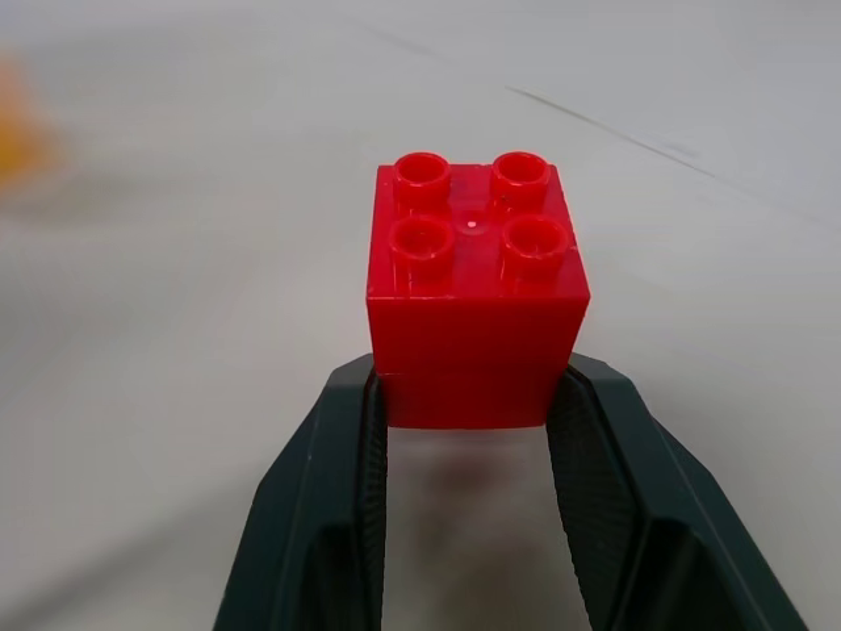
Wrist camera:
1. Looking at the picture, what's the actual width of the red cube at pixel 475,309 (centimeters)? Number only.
3.0
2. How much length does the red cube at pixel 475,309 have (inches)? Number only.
1.8
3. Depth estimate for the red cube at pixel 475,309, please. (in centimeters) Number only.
7.3
